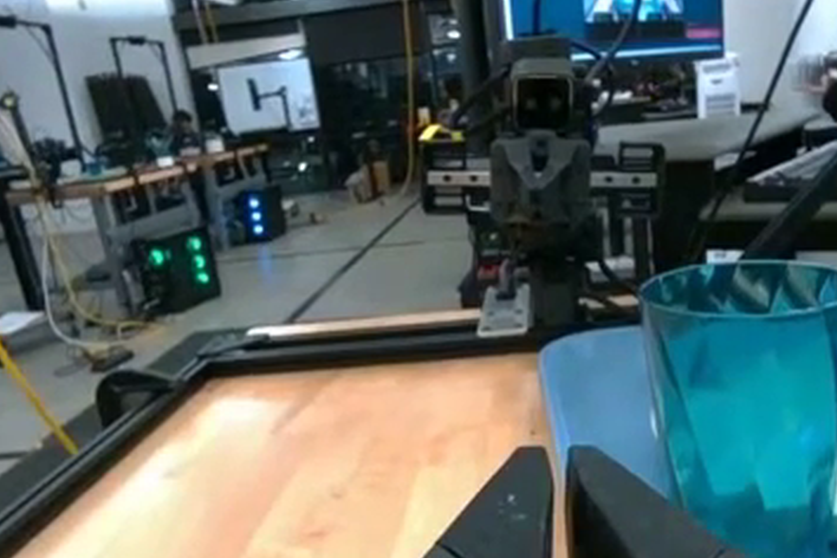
1. Which way to the cup at <750, 322> from the tool tip, left or right?
right
2. Looking at this photo, what's the depth of the cup at <750, 322>?
The camera is 28.4 centimeters from the cup at <750, 322>.
